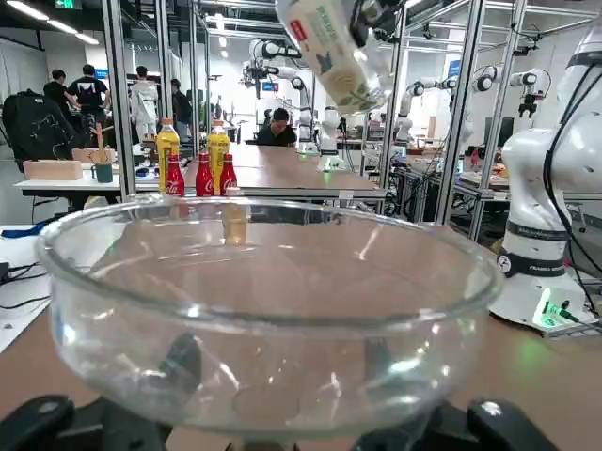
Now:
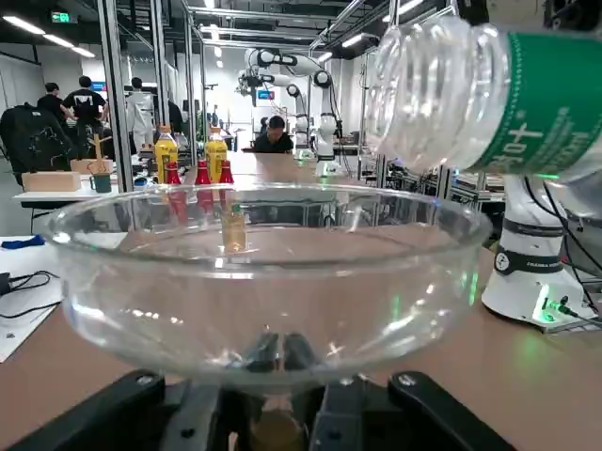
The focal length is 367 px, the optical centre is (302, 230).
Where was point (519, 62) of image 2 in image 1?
moved
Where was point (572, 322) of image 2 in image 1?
[572, 327]
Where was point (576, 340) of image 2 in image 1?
[575, 345]
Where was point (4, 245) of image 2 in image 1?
[4, 234]
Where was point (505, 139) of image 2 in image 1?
moved
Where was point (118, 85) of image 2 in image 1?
[120, 75]
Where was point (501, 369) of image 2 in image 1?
[500, 373]
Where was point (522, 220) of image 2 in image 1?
[525, 222]
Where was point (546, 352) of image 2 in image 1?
[546, 357]
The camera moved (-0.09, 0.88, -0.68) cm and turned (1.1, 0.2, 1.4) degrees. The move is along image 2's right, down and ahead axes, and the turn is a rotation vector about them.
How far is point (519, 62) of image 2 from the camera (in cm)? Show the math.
In image 1: it moved, so can't triangulate
Depth by eye ≈ 17.9 cm
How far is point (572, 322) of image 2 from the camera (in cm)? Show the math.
In image 1: (572, 327)
Lens distortion: small
Corrected for the turn = (572, 327) rotated by (-1.1, -0.2, -1.4) degrees = (574, 328)
Parallax in y = 328 − 322 = 6 px, too small to triangulate
Depth by eye ≈ 74.5 cm
